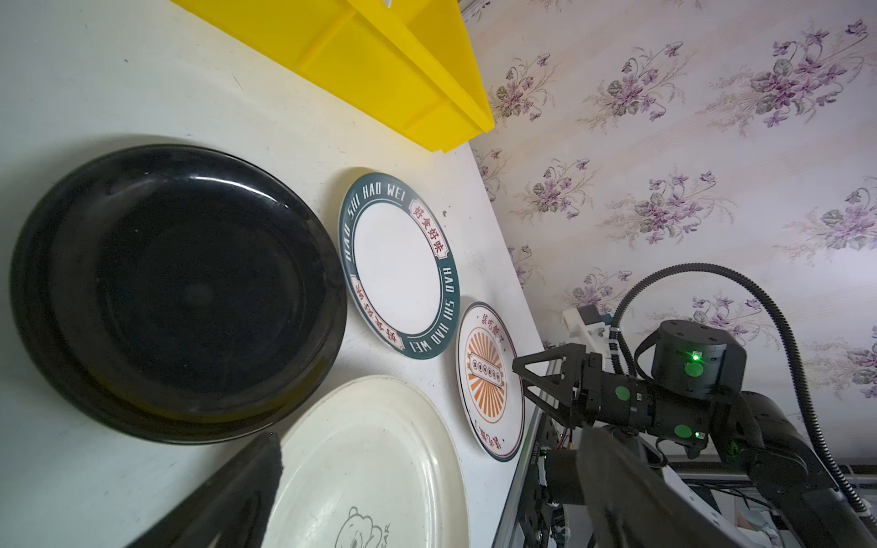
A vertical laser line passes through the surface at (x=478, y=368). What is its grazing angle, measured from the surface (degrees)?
89
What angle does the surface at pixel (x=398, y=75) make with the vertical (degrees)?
4
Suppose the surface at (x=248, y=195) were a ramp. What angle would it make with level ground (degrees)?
25
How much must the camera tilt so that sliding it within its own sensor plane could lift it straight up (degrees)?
30
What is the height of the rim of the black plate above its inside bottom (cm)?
1.2
